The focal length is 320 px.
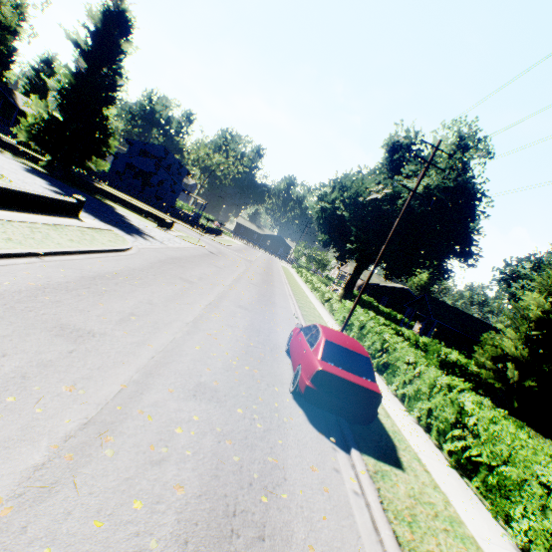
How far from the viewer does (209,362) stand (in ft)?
24.2

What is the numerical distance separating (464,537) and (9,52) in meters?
80.1

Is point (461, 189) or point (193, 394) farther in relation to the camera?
point (461, 189)

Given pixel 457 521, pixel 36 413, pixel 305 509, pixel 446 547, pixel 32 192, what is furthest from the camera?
pixel 32 192

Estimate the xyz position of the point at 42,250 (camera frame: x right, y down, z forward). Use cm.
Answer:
(-643, -70, 894)

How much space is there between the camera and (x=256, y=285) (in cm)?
2222

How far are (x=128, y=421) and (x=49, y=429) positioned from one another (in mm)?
931

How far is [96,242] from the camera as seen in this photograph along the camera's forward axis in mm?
12485

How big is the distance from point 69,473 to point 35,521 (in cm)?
55

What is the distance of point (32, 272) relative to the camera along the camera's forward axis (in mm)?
7607

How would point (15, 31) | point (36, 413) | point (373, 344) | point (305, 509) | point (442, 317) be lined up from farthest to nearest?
point (15, 31), point (442, 317), point (373, 344), point (305, 509), point (36, 413)

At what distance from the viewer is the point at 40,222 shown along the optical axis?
11534 mm

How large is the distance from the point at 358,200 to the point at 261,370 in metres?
29.1

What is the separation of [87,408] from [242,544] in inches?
103

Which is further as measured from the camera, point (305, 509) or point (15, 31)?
point (15, 31)

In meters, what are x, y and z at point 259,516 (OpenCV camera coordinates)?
(-0.20, 2.98, 3.95)

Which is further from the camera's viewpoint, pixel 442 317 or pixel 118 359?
pixel 442 317

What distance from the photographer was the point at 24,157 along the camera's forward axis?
28969 millimetres

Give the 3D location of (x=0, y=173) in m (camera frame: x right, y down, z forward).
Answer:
(-14.60, -5.41, 17.27)

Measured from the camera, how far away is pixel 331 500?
4.83m

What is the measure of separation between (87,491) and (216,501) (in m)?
1.44

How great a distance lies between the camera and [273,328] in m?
13.1

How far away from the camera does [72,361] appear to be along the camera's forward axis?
5.15 metres
